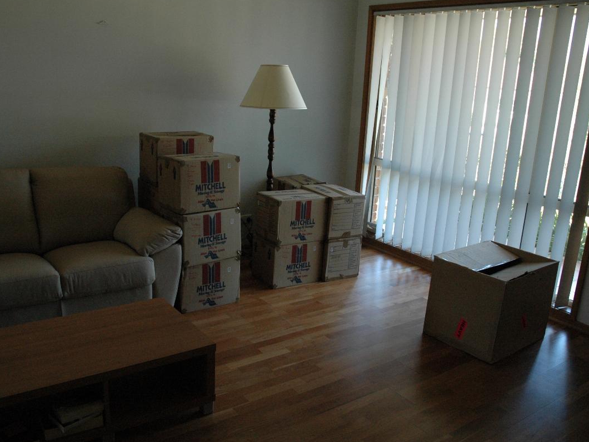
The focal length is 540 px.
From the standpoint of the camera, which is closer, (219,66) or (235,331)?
(235,331)

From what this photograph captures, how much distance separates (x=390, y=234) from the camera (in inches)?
178

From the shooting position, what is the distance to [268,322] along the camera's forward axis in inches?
125

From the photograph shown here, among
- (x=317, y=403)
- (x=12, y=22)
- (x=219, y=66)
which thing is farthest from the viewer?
(x=219, y=66)

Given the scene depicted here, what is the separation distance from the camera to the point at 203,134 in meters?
3.48

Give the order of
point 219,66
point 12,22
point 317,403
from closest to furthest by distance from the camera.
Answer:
point 317,403, point 12,22, point 219,66

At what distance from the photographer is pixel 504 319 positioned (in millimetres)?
2808

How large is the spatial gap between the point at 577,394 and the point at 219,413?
1701 mm

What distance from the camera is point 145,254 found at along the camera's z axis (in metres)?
2.95

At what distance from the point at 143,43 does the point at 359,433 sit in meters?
2.71

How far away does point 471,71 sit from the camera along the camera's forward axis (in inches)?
147

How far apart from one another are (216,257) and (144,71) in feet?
4.42

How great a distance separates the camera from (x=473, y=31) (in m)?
3.69

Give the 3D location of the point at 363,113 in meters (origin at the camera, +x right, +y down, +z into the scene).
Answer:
(0.58, -0.91, 4.57)

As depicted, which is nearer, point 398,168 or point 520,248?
point 520,248

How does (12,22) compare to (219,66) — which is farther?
(219,66)

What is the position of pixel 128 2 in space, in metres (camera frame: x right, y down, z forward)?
(-1.05, -1.38, 3.38)

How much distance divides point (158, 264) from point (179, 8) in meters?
1.77

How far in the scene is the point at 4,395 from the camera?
1732mm

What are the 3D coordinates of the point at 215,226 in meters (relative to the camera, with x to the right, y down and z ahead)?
(-0.48, 0.03, 3.25)

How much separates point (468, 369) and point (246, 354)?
1137 millimetres

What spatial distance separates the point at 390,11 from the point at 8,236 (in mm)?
3171

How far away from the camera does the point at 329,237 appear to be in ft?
12.4
